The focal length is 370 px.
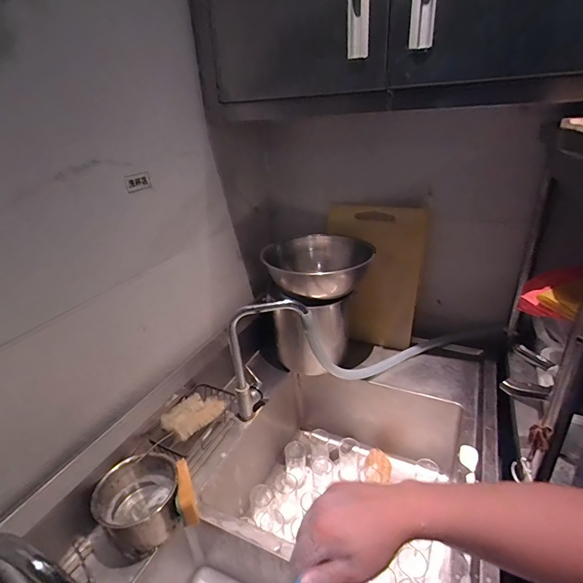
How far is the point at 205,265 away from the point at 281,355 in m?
0.382

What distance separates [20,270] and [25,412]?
24.8 centimetres

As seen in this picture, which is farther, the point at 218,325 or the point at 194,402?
the point at 218,325

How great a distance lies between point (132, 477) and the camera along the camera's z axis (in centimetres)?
73.0

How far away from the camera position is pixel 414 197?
1.225 metres

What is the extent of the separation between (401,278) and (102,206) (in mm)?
935

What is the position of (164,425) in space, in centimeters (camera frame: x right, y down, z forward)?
(-30.0, 31.4, 86.8)

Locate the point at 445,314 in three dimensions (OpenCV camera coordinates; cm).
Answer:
(55.8, 8.4, 134.0)

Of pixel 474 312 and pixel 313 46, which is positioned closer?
pixel 313 46

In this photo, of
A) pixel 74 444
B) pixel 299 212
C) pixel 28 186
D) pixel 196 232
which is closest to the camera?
pixel 28 186

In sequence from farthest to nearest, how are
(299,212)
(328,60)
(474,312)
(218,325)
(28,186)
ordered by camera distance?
(299,212), (474,312), (218,325), (328,60), (28,186)

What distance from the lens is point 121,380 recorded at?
82.0 centimetres

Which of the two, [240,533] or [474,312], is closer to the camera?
[240,533]

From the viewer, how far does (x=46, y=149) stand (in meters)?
0.642

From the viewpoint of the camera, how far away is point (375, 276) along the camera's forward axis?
1257 mm

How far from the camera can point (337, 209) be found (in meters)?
1.341

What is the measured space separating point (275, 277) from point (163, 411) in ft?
1.534

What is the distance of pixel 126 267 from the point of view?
0.825 metres

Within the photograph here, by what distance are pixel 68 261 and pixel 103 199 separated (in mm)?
145

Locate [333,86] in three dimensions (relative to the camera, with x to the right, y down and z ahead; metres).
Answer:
(0.105, -0.510, 0.917)

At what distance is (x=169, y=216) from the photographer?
36.30 inches

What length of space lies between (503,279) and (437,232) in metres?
0.266

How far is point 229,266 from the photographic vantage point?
1227mm
